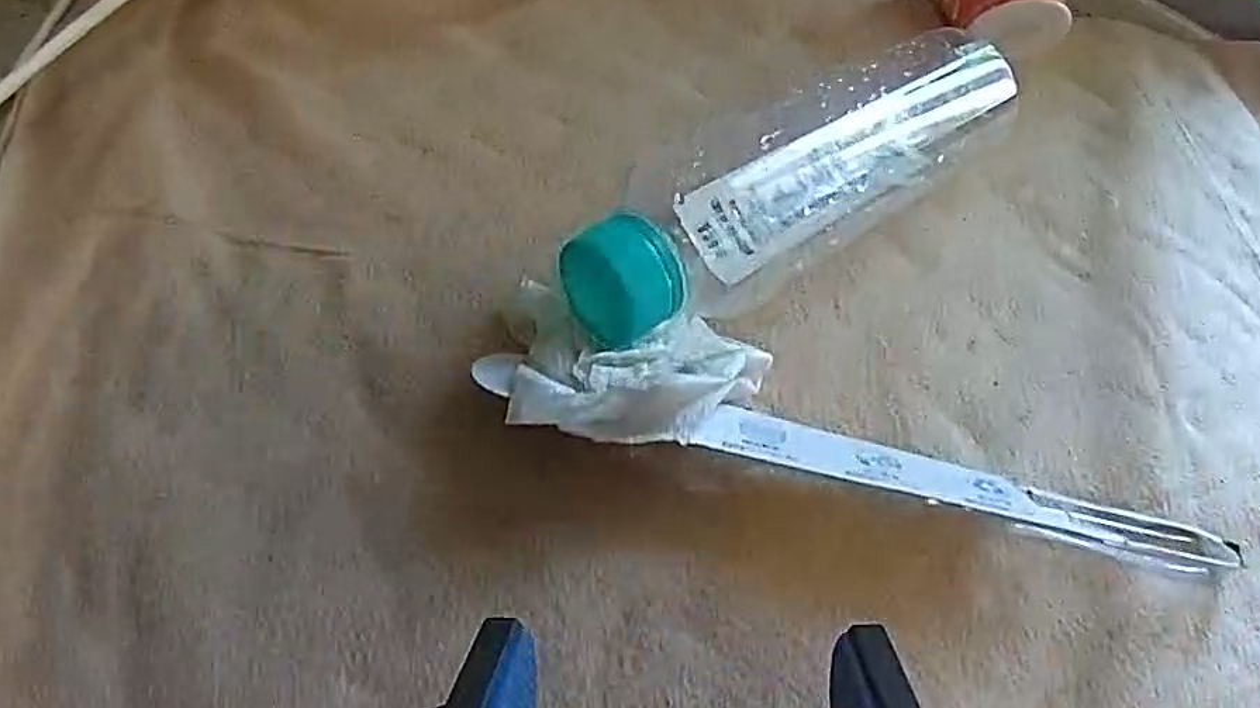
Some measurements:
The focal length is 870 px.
For the crumpled white tissue to get to the beige towel seen at x=251, y=452, it must be dragged across the image to the left.
direction to move the beige towel seen at x=251, y=452 to reach the teal cap seen at x=618, y=273, left or right: right
The vertical direction in the picture that takes the teal cap seen at x=618, y=273 to the crumpled white tissue is down.
In this shot, the vertical image direction of the beige towel seen at x=251, y=452 with respect to the teal cap seen at x=618, y=273 is down.
